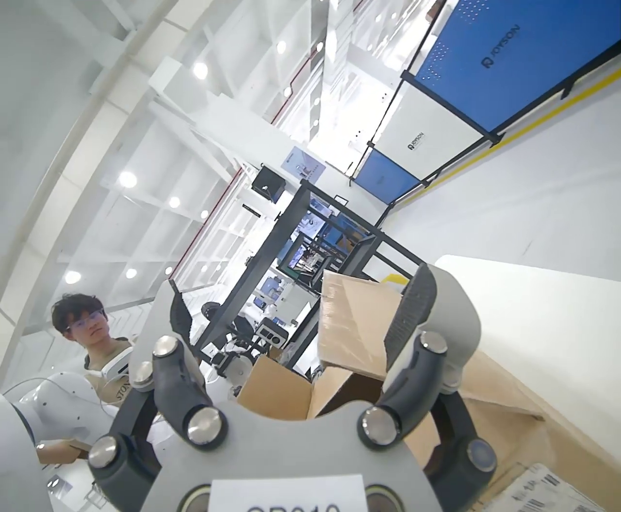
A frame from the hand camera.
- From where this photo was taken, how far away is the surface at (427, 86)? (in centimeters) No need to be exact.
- Around 212 centimeters.
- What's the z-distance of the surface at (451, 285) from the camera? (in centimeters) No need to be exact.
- Roughly 8 centimeters.
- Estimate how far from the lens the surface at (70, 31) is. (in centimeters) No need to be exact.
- Somewhere near 204 centimeters.
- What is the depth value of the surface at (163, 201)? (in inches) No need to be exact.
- About 164 inches from the camera.
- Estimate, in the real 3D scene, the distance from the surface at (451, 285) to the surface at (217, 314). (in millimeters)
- It comes to 883 millimeters.
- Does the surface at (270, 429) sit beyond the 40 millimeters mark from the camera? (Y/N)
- Y
